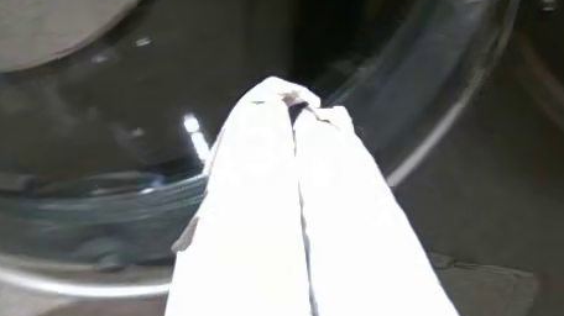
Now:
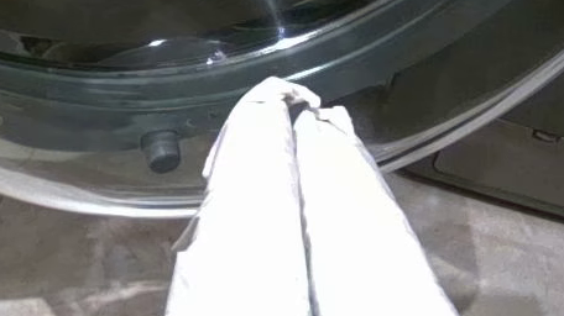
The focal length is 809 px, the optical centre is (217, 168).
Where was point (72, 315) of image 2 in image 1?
out of view
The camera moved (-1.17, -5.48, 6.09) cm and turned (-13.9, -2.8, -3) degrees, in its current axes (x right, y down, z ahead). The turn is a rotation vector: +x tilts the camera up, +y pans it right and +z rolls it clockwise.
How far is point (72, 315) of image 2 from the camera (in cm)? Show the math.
Match in image 1: out of view, so can't triangulate
Estimated depth ≈ 76.4 cm
